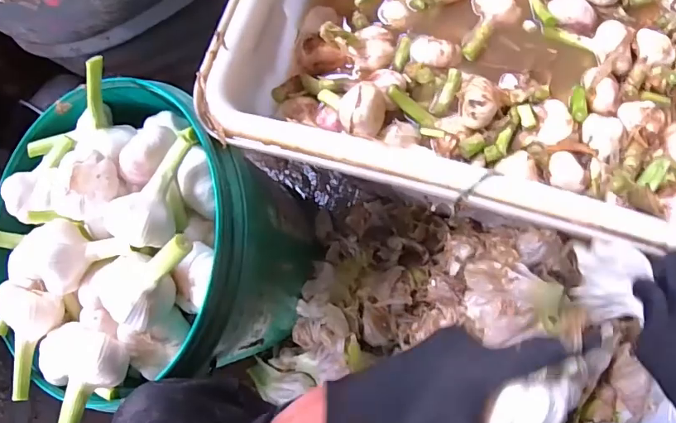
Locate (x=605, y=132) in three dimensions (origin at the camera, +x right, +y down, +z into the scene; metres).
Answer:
(0.246, -0.079, 0.425)

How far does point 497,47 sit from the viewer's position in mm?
476

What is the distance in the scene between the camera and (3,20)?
0.48 m

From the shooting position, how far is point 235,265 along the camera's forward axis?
40.7 cm

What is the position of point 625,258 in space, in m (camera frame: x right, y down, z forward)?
(0.201, 0.030, 0.317)

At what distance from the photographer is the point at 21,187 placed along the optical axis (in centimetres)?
44.5

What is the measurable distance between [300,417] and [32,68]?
3.897ft

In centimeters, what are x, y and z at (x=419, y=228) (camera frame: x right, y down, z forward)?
(9.7, 2.0, 60.3)

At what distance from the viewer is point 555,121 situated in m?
0.43

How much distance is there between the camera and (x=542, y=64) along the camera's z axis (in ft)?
1.52

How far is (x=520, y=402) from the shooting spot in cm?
23.5

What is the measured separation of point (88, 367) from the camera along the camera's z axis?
1.195 feet

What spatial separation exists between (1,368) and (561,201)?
1.848ft

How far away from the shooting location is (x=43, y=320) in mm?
408
